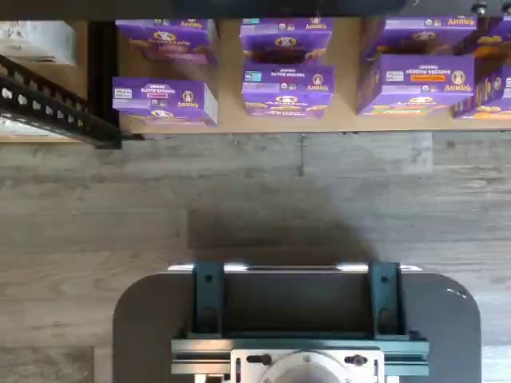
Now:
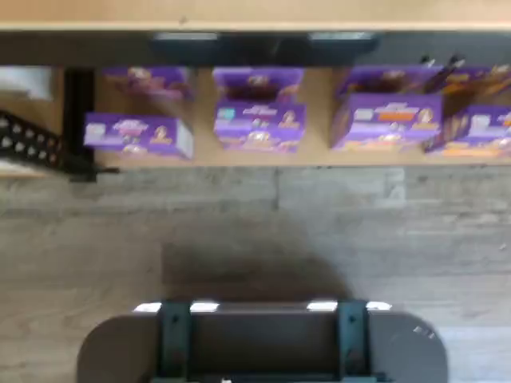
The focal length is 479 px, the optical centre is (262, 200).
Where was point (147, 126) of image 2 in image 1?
[173, 90]
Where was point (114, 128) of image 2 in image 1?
[141, 91]
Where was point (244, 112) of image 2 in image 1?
[272, 74]
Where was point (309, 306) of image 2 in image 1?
[340, 267]
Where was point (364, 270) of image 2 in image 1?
[389, 235]
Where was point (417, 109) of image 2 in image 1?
[449, 71]
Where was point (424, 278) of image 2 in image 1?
[450, 244]
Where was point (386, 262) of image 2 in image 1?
[412, 228]
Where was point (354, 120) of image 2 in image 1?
[385, 83]
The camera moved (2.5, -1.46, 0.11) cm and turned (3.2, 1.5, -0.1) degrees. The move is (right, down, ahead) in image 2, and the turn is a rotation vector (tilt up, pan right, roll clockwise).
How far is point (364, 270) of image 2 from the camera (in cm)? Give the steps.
Match in image 1: (389, 235)
Lens distortion: small
Corrected for the turn = (389, 235) rotated by (-3.2, -1.5, 0.1) degrees = (376, 262)
Shift in x = 376 - 364 = 12 px
Pixels from centre = 376 - 262 = 114 px
Depth = (focal length × move right - pixels from centre × move ahead) / shift = (479 × 2.5 - 114 × 0.11) / 12 = (1197.5 - 12.54) / 12 = 1184.96 / 12 = 98.7 cm
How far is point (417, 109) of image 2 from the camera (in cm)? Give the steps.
Match in image 1: (449, 71)
Lens distortion: small
Corrected for the turn = (449, 71) rotated by (-3.2, -1.5, 0.1) degrees = (433, 101)
Shift in x = 433 - 417 = 16 px
Pixels from centre = 433 - 262 = 171 px
Depth = (focal length × move right - pixels from centre × move ahead) / shift = (479 × 2.5 - 171 × 0.11) / 16 = (1197.5 - 18.81) / 16 = 1178.69 / 16 = 73.7 cm
